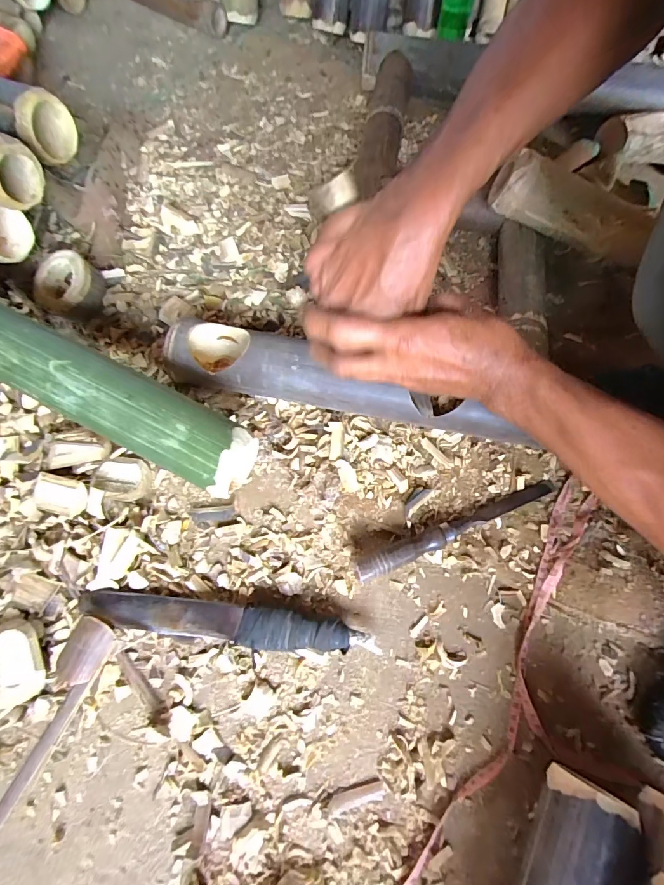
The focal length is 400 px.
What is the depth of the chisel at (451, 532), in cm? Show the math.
Endpoints: (357, 573), (552, 483)
Actual size ≈ 22.7 cm
Size in pixels = √((552 − 357)² + (573 − 483)²) = 215 px
Distance = focal length × actual size ÷ size in pixels = 400 × 22.7 ÷ 215 = 42.2 cm
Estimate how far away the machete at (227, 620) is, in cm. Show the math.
Endpoints: (79, 607), (372, 640)
Actual size ≈ 28.3 cm
Size in pixels = √((372 − 79)² + (640 − 607)²) = 295 px
Distance = focal length × actual size ÷ size in pixels = 400 × 28.3 ÷ 295 = 38.4 cm
